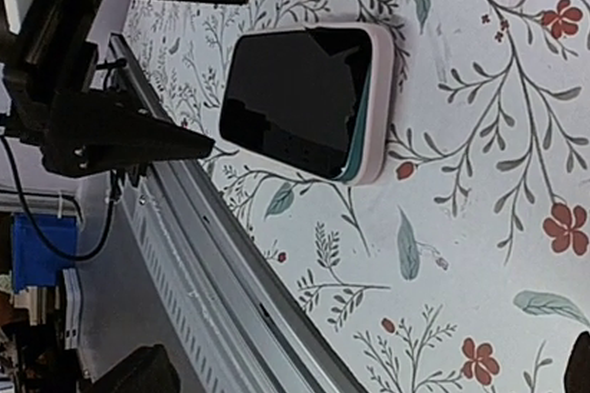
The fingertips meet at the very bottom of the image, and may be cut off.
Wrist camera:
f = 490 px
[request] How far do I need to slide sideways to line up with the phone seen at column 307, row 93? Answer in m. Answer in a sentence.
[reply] The horizontal offset in the image from the tool tip to the phone seen at column 307, row 93 is 0.028 meters to the left.
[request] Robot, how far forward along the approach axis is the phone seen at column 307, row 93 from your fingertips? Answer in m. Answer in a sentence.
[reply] The along-axis distance from the fingertips to the phone seen at column 307, row 93 works out to 0.162 meters.
